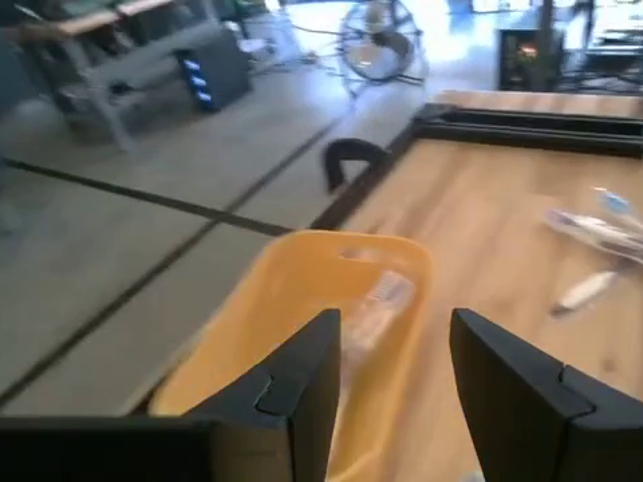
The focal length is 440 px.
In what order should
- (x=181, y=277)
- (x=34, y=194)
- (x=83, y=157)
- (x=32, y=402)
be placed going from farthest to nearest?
(x=83, y=157), (x=34, y=194), (x=181, y=277), (x=32, y=402)

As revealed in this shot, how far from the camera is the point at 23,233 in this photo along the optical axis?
2.668 m

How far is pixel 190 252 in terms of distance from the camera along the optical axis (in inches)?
83.62

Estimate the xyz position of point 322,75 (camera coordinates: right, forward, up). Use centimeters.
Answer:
(1.3, 384.6, 145.7)

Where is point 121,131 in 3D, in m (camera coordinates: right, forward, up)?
(-1.483, 3.381, 0.813)

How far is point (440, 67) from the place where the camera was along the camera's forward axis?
3.232 m

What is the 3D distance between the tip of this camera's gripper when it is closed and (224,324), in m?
0.249

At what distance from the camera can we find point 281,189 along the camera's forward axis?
240.8cm

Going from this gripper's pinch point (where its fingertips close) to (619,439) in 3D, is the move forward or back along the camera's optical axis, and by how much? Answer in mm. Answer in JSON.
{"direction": "back", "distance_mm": 63}

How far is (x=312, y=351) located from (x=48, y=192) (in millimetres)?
3522

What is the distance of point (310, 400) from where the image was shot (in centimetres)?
6.7

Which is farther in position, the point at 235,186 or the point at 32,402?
the point at 235,186

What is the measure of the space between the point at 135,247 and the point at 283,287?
2072mm

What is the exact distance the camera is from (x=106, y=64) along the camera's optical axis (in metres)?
3.233

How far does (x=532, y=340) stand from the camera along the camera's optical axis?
340 millimetres

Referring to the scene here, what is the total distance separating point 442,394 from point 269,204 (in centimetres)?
204.8

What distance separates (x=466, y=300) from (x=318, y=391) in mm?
345

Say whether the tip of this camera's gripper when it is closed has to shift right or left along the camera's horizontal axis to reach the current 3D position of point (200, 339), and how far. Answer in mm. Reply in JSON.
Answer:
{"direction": "left", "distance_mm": 107}

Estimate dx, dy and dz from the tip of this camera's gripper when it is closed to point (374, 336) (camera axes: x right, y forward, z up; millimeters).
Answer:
(22, 234, -56)

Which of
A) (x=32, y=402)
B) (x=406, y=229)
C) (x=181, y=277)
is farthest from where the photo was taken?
(x=181, y=277)

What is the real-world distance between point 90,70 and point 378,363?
350.7cm

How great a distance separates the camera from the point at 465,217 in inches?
19.07

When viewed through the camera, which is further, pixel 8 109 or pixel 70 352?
pixel 8 109

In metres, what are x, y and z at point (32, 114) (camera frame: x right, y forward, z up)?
(-2.927, 4.696, 1.290)

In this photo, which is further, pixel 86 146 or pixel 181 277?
pixel 86 146

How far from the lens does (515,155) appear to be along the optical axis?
1.849 ft

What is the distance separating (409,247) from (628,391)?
0.190 metres
